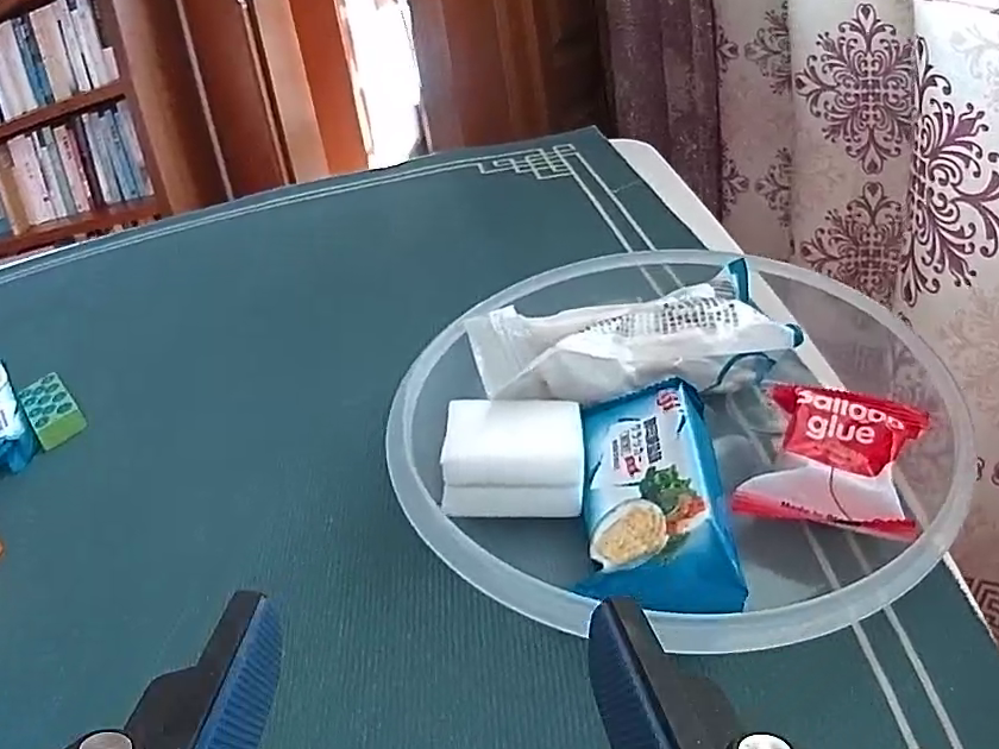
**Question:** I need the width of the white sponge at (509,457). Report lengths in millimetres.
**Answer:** 50mm

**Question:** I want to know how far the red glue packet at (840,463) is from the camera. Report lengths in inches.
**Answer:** 9.0in

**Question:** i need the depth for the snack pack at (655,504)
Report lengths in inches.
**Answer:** 9.0in

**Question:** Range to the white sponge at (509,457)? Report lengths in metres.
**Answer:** 0.252m

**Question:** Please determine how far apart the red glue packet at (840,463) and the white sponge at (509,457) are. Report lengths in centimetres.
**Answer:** 11.9cm

